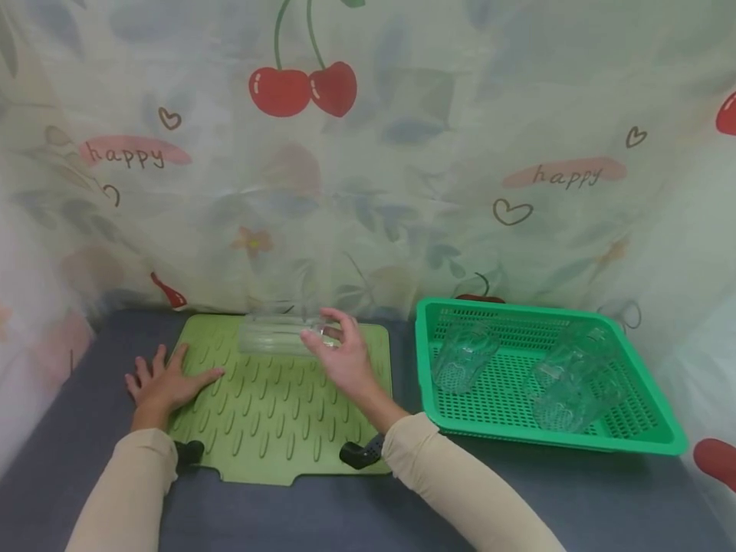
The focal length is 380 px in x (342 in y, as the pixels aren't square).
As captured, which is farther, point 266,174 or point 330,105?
point 266,174

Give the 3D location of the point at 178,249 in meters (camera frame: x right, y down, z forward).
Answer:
(-0.328, -0.050, 0.632)

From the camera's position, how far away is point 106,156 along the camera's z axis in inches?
19.45

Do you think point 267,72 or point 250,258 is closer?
point 267,72

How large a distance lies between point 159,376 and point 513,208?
0.637 meters

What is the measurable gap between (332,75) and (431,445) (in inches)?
19.58

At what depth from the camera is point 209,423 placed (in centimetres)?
58.6

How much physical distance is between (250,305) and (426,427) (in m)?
0.446

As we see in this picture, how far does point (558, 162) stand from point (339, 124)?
0.984 ft

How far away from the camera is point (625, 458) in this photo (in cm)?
63.4

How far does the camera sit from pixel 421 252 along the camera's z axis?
0.679 meters

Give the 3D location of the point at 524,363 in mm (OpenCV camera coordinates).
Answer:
(278, 174, 715)

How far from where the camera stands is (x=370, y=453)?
0.462 m

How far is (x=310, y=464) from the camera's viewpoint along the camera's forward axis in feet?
1.825

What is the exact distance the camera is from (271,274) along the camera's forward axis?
694mm

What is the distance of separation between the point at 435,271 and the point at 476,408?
0.879 feet

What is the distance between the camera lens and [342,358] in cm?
50.4

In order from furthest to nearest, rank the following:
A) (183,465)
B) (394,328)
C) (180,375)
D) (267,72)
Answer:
(394,328)
(180,375)
(183,465)
(267,72)

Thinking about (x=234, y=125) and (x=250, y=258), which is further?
(x=250, y=258)

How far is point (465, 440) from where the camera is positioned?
0.650 m

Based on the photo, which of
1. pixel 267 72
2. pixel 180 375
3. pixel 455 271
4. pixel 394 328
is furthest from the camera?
pixel 394 328

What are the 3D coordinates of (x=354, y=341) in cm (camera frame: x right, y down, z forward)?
(-2.0, 9.9, 51.9)

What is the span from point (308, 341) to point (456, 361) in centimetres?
27.8
